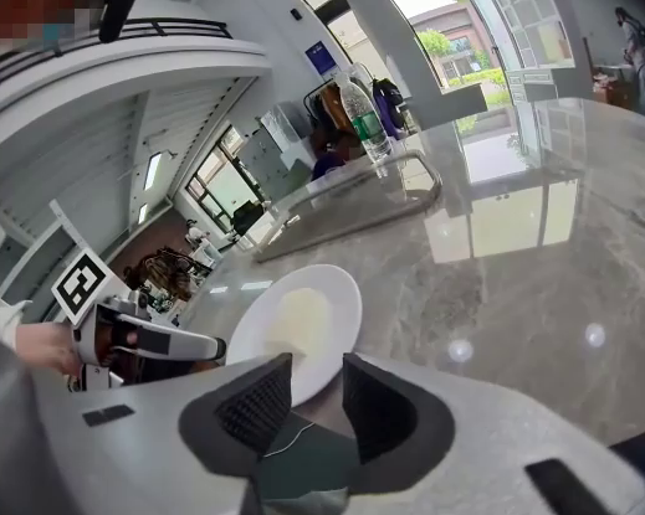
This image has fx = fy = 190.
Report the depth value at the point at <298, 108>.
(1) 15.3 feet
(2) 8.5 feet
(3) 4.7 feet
(2) 8.5 feet
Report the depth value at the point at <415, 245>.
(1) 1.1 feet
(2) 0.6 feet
(2) 0.6 feet
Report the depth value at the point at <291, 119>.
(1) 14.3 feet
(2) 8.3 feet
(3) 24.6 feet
(2) 8.3 feet
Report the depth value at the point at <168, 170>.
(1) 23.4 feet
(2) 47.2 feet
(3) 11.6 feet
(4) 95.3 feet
(3) 11.6 feet
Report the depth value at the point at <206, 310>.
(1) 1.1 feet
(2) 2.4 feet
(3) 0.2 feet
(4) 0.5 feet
(1) 1.1 feet
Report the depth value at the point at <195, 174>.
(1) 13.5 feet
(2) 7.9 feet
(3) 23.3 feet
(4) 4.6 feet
(1) 13.5 feet
